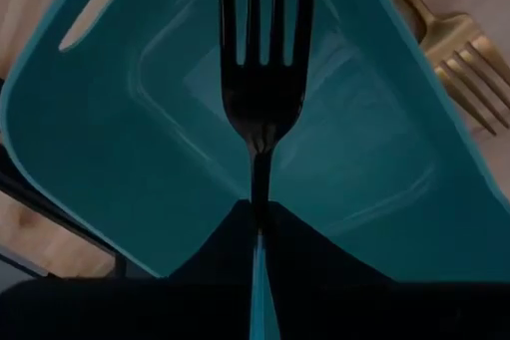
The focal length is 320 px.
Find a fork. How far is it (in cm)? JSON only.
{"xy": [263, 87], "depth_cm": 9.6}
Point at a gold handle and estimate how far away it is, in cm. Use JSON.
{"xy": [427, 17], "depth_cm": 14.5}
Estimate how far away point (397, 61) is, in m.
0.148
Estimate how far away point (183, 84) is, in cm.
17.7
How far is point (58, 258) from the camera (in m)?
0.296
